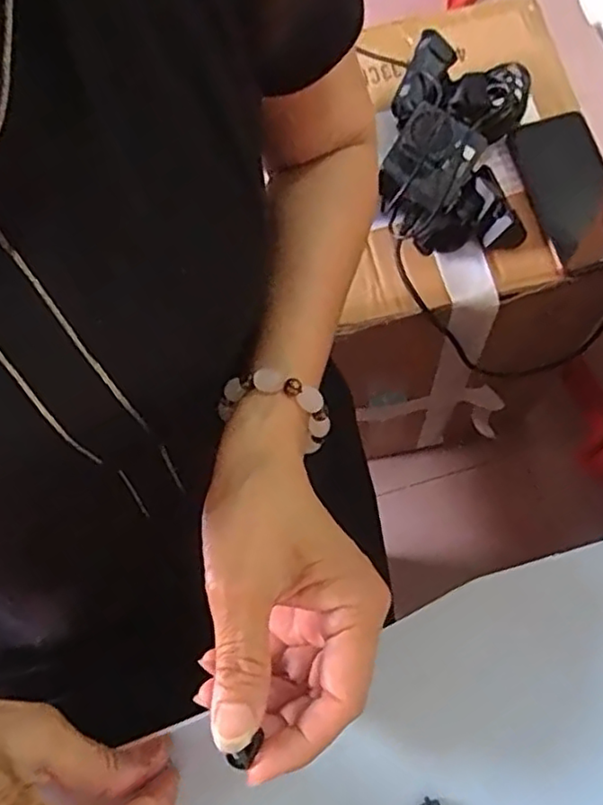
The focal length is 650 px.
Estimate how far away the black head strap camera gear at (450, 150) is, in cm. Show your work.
Edge pixels: (434, 30), (429, 254)
Real span ~ 21.2 cm
Span in the image = sqrt((434 - 429)**2 + (254 - 30)**2) = 224 px
Depth = focal length * real span / span in the image = 650 * 21.2 / 224 = 61.5 cm
